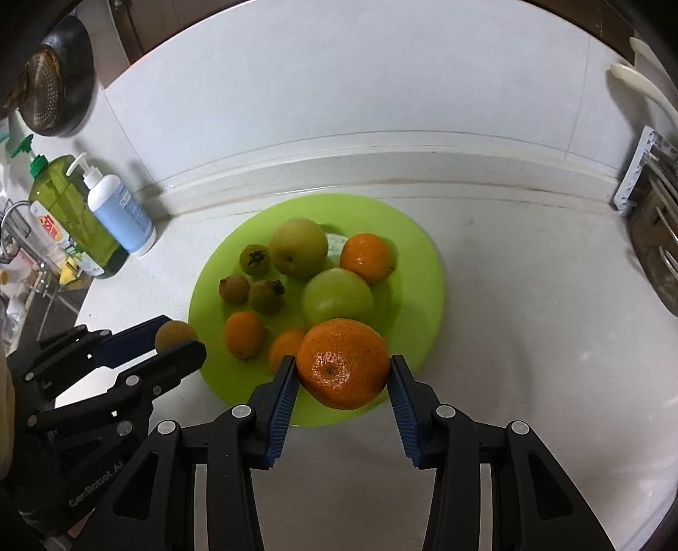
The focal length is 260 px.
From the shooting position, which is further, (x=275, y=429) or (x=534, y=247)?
(x=534, y=247)

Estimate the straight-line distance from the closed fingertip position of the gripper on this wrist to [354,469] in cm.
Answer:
8.4

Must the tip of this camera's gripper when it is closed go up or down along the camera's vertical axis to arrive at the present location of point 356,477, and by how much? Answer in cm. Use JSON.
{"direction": "down", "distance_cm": 8.7}

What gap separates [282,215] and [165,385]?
0.666 ft

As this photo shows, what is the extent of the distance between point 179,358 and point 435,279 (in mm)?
178

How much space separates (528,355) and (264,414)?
19.3cm

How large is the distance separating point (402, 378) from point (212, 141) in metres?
0.33

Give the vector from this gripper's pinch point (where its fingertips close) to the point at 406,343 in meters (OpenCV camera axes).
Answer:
(0.042, -0.002, 0.043)

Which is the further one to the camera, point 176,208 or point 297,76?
point 176,208

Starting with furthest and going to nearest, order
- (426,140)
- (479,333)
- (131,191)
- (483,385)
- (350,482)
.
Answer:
1. (131,191)
2. (426,140)
3. (479,333)
4. (483,385)
5. (350,482)

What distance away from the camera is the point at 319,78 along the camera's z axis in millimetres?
195

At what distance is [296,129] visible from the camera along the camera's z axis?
0.25 meters

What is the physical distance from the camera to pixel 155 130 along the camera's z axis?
22.4 cm

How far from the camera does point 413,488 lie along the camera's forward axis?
132 mm

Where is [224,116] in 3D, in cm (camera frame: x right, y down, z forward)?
(-13.5, -20.0, 22.7)

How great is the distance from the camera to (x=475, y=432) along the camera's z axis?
0.06 meters

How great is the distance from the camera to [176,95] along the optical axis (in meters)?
0.19

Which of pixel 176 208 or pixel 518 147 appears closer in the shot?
pixel 518 147

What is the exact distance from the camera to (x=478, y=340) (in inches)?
7.07

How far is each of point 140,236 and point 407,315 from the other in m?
0.36

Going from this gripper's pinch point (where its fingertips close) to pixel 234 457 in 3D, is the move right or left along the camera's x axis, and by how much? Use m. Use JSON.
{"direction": "left", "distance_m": 0.030}

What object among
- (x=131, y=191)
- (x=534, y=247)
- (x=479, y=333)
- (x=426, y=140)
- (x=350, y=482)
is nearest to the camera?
(x=350, y=482)

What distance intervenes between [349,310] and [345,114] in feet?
0.69

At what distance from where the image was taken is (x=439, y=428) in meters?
0.07

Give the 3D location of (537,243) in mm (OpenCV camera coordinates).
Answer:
(205, -50, 216)

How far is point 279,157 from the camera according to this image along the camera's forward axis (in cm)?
27.6

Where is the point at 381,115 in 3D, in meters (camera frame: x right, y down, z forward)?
(0.041, -0.187, 0.230)
